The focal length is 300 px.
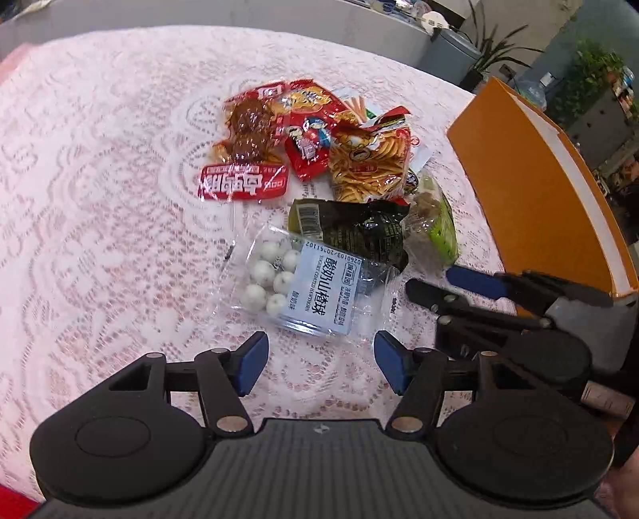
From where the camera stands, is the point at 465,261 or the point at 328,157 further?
the point at 465,261

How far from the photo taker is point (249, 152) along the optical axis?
8.24 inches

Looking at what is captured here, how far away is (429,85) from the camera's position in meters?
0.439

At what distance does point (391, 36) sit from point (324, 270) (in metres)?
1.551

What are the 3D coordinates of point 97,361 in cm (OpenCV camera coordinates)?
(-12.9, 5.5, 13.1)

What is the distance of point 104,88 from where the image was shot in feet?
0.703

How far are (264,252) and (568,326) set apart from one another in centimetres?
18.7

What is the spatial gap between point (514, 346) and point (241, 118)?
249 millimetres

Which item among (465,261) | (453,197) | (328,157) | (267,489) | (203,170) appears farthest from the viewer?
(453,197)

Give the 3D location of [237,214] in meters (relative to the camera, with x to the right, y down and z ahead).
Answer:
(-0.058, -0.037, 0.202)

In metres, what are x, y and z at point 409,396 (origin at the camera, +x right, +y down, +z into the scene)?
(0.024, 0.035, 0.073)

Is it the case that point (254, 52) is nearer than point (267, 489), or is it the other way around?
point (267, 489)

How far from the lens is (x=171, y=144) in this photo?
21.0 cm

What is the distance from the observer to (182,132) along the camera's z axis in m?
0.218

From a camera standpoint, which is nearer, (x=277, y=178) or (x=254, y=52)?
(x=277, y=178)

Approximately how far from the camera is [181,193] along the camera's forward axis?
0.637ft

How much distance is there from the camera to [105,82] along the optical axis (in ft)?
0.714

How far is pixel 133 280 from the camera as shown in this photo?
15.9 cm

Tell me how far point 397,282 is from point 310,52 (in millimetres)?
362

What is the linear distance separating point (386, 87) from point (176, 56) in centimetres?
29.1

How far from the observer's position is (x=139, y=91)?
0.740ft

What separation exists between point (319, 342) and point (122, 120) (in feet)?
0.847

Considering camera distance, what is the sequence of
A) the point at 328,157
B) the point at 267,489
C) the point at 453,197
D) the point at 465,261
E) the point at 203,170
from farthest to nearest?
the point at 453,197 > the point at 465,261 > the point at 328,157 > the point at 203,170 > the point at 267,489
